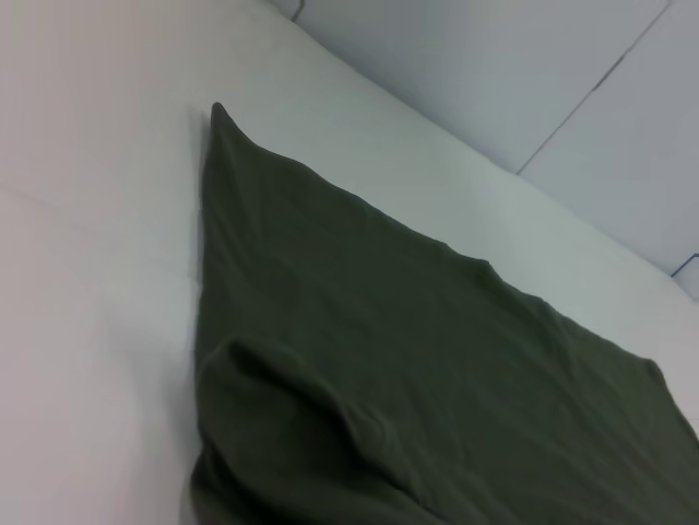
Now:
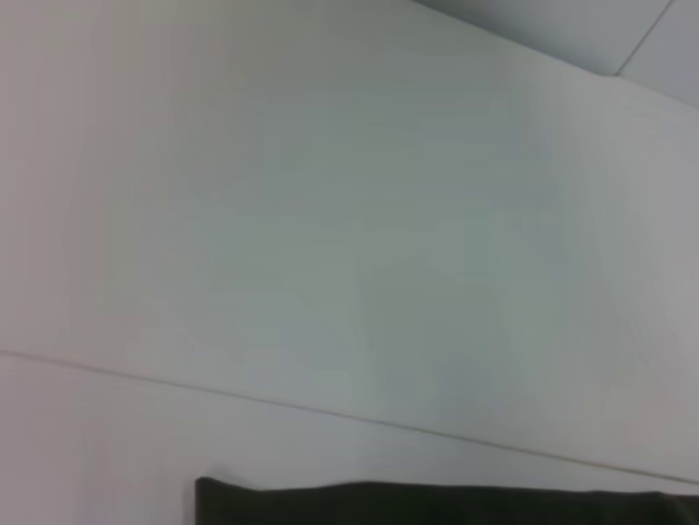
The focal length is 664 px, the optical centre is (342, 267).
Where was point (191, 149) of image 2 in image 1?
[180, 106]
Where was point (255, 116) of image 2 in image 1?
[233, 102]
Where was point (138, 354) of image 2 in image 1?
[137, 237]
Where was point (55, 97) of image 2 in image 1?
[59, 30]
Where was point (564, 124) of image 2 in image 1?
[480, 192]
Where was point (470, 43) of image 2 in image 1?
[404, 114]
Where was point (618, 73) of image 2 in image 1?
[518, 172]
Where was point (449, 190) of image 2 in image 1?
[395, 206]
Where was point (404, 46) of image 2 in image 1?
[353, 99]
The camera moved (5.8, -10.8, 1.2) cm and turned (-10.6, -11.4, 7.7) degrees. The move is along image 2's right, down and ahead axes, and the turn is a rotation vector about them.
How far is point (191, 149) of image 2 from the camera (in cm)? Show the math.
Same point in image 1: (180, 106)
Lens distortion: small
Without the rotation = (180, 106) rotated by (10.6, 11.4, -7.7) degrees = (281, -8)
Disparity in y = -8 − 149 = -157 px
Pixels from centre = -8 − 267 = -275 px
Depth = (focal length × move down − pixels from centre × move ahead) ÷ disparity = (664 × (-10.8) − (-275) × 1.2) ÷ (-157) = (-7171.2 − (-330)) ÷ (-157) = -6841.2 ÷ (-157) = 43.6 cm
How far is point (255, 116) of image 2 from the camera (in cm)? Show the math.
Same point in image 1: (233, 102)
Lens distortion: small
Without the rotation = (233, 102) rotated by (10.6, 11.4, -7.7) degrees = (333, -24)
Disparity in y = -24 − 116 = -140 px
Pixels from centre = -24 − 267 = -291 px
Depth = (focal length × move down − pixels from centre × move ahead) ÷ disparity = (664 × (-10.8) − (-291) × 1.2) ÷ (-140) = (-7171.2 − (-349.2)) ÷ (-140) = -6822 ÷ (-140) = 48.7 cm
